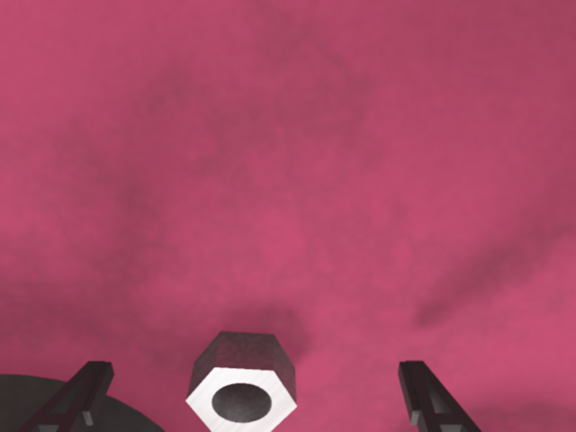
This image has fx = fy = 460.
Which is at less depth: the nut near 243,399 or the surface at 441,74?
The surface at 441,74 is the nearer one.
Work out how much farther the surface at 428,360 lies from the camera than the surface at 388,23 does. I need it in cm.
Roughly 4.5 cm.
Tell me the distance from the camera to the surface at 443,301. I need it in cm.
Roughly 12.4 cm from the viewpoint.
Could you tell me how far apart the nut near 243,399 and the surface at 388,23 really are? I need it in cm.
I get 10.6 cm.
